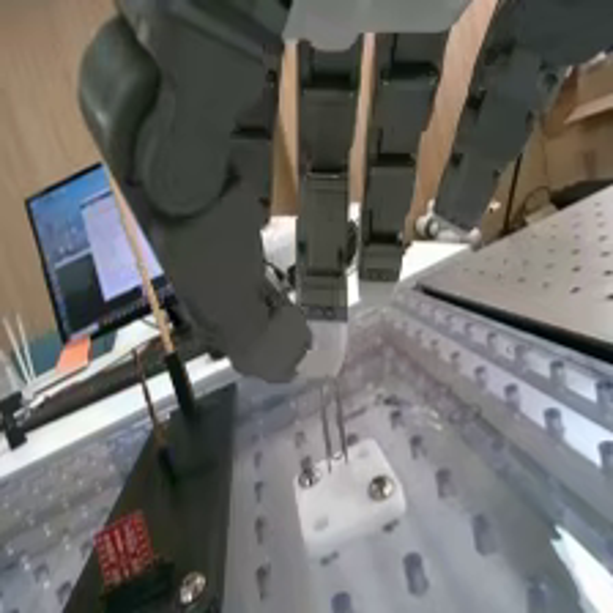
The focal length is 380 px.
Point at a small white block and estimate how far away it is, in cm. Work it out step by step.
Position in the image: (343, 499)
Edge pixels: (300, 520), (393, 474)
Span in the image = √((393 − 300)² + (520 − 474)²) = 104 px
Actual span ≈ 3.9 cm
Distance = focal length × actual span / span in the image = 380 × 3.9 / 104 = 14.2 cm
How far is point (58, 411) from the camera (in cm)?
80.0
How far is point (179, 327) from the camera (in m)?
1.065
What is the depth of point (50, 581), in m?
0.189
